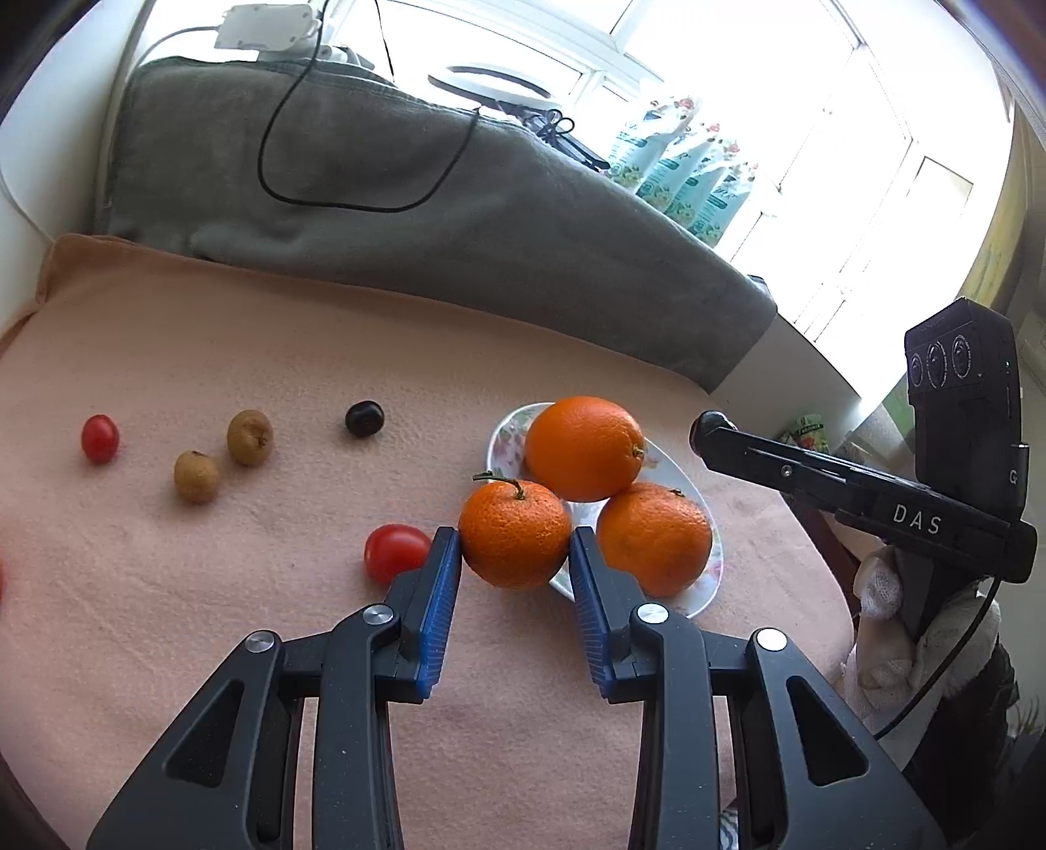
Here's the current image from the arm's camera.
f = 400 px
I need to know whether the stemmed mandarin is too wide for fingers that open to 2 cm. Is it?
yes
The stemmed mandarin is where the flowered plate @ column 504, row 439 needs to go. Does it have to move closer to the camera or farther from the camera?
closer
